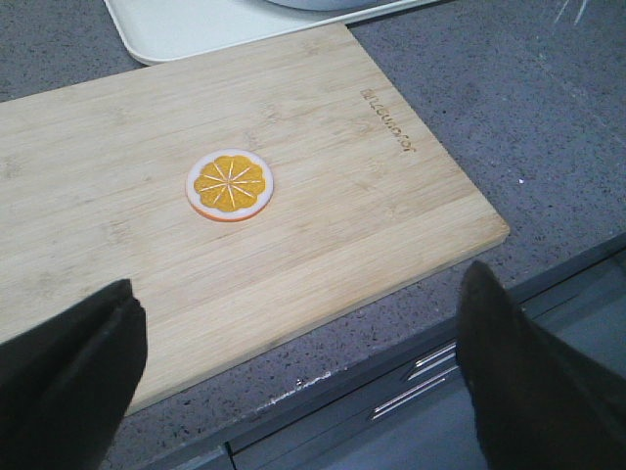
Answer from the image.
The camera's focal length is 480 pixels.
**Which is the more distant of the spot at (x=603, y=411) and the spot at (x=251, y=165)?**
the spot at (x=251, y=165)

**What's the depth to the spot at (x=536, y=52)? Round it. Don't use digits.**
forty-four centimetres

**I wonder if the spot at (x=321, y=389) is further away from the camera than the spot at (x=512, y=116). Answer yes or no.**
no

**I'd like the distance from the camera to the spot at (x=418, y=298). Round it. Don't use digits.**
thirty centimetres

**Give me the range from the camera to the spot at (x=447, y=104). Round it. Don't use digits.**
thirty-nine centimetres

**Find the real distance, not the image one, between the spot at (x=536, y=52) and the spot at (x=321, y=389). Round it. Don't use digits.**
thirty-five centimetres

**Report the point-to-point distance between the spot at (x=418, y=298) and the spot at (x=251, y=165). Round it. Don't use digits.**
fourteen centimetres

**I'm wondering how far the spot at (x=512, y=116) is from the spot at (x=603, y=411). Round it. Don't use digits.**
thirty-six centimetres

